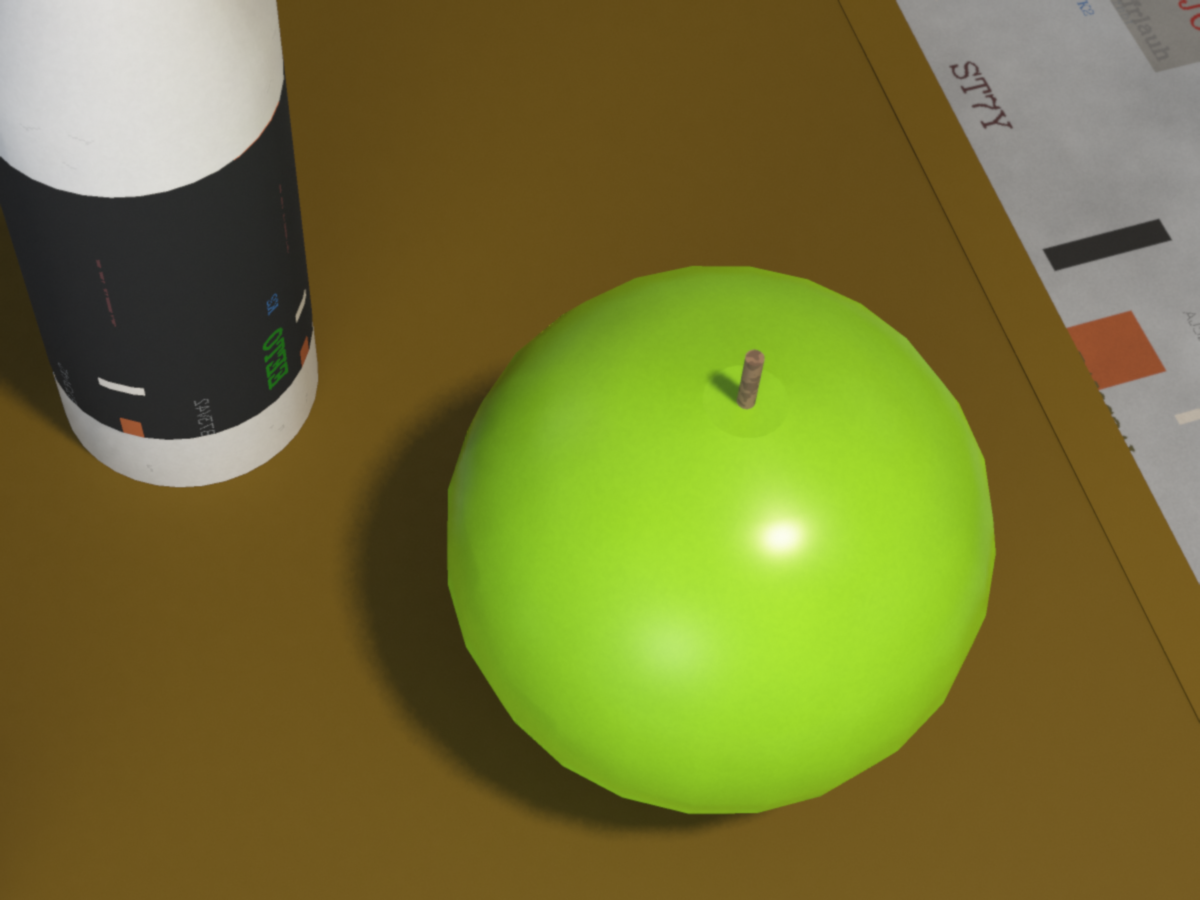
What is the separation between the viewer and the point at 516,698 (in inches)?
11.34

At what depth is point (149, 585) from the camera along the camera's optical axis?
1.104 feet

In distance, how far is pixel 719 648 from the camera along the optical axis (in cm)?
26.7

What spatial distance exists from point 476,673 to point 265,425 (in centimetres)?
5.4

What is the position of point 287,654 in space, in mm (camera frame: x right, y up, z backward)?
(-50, -33, -331)

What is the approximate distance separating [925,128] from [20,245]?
0.577 ft

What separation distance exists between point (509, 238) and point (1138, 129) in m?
0.369

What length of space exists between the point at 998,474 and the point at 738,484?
4.00 inches

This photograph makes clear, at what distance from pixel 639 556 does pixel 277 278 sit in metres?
0.083

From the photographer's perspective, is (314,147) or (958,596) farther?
(314,147)

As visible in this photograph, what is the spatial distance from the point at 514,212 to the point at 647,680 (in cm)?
13.4

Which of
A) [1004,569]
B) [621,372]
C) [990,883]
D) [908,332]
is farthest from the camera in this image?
[908,332]

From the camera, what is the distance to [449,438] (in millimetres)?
354

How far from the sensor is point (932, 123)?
0.396m

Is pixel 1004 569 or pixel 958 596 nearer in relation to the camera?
pixel 958 596

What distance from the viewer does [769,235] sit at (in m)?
0.381

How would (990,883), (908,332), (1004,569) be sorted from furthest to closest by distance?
(908,332) → (1004,569) → (990,883)

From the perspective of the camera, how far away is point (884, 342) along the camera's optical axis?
11.33 inches

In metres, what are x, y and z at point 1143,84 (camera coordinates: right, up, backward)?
(0.182, 0.122, -0.695)

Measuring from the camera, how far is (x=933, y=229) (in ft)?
1.258

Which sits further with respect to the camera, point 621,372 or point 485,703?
point 485,703

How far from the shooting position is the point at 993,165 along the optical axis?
0.673m

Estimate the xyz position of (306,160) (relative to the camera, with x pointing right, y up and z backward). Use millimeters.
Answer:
(-54, 54, -384)
